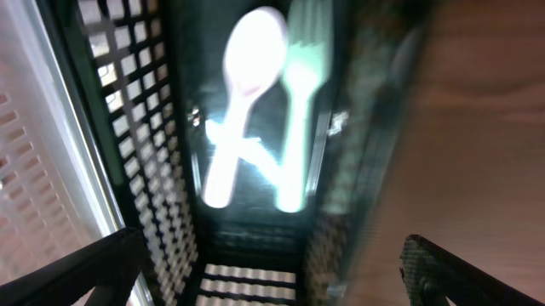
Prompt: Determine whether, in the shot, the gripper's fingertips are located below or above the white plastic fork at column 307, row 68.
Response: below

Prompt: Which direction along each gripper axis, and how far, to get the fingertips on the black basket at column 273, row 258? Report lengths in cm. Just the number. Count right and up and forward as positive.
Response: (0.3, -13.9, 13.3)

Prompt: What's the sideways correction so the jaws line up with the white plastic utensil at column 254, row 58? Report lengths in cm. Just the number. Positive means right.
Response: -1.0

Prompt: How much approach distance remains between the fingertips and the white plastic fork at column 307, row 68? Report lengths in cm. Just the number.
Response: 10.9

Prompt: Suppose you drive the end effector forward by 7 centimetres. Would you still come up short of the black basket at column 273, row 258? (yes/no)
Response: yes

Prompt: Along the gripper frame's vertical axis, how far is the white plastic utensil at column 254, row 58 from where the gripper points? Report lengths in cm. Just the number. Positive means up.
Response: 5.3

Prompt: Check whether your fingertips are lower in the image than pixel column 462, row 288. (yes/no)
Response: no

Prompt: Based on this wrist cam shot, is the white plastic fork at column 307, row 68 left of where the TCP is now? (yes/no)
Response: no

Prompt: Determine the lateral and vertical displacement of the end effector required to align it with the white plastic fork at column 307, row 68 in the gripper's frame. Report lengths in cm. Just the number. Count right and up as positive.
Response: (2.3, 4.7)

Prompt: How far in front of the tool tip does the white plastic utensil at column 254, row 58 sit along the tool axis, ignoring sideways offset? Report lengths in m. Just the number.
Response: 0.107

